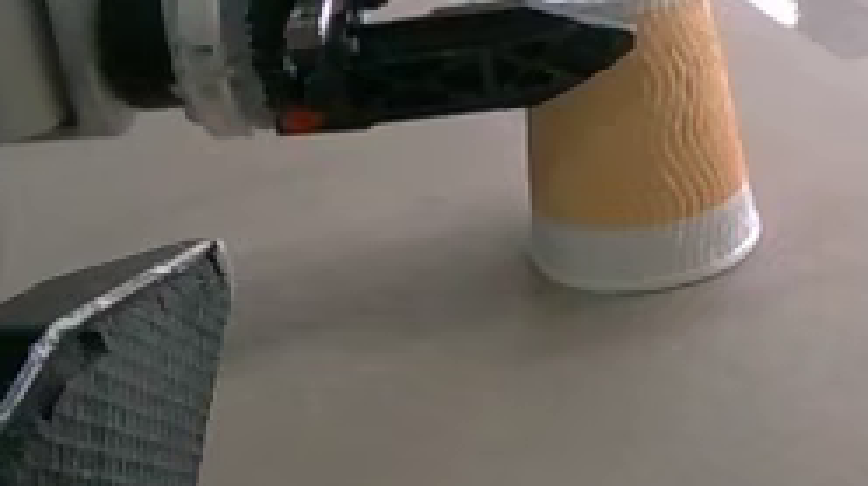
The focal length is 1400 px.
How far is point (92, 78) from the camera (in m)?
0.382
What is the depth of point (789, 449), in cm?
32.8
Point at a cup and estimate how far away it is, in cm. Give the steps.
Pixel: (642, 204)
Endpoints: (531, 123), (734, 121)
Size in pixels = √((734 − 531)² + (123 − 121)²) = 203 px
Physical size ≈ 5.8 cm
Depth = focal length × physical size ÷ size in pixels = 1400 × 5.8 ÷ 203 = 40.0 cm
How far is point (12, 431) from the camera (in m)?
0.069
